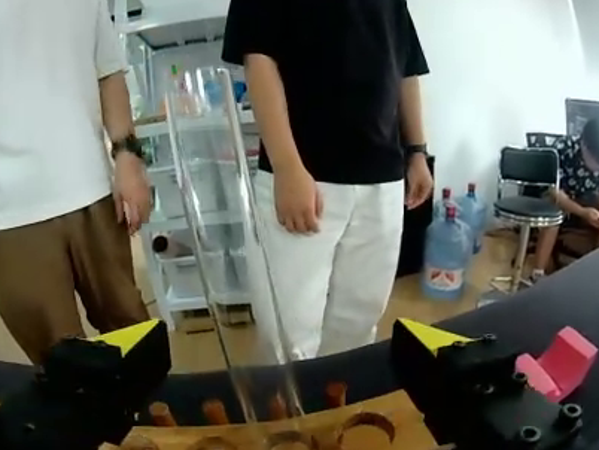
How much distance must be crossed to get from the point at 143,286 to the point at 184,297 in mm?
613

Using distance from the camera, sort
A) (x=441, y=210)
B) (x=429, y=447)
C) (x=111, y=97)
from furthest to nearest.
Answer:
(x=441, y=210)
(x=111, y=97)
(x=429, y=447)

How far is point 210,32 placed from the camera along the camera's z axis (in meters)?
1.364

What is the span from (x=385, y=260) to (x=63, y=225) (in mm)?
754

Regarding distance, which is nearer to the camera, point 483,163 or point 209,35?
point 209,35

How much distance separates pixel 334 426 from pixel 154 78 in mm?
1852

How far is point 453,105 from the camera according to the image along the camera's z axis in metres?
1.870

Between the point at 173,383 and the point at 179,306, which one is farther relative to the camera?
the point at 179,306

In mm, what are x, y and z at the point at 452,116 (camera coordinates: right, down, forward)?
(1057, -732, 1898)

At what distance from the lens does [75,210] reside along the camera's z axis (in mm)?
518

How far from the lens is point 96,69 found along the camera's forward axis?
530 millimetres

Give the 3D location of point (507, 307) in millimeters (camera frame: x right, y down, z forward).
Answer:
(228, 93, 283)

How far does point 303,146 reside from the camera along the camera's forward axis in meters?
0.644

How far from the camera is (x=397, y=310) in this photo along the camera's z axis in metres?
1.513

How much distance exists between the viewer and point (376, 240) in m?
0.761

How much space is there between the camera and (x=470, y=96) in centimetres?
185.1

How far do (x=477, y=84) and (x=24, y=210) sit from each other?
246.6cm
